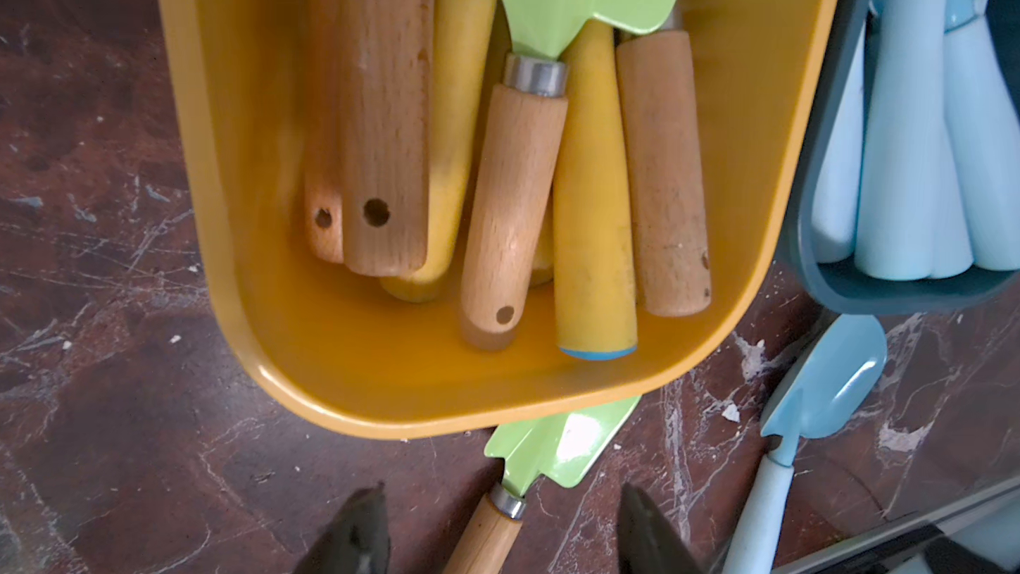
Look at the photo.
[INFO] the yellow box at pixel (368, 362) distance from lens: 14.3 cm.
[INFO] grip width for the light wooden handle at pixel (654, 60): 2.2 cm.
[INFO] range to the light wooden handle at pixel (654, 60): 13.9 cm.
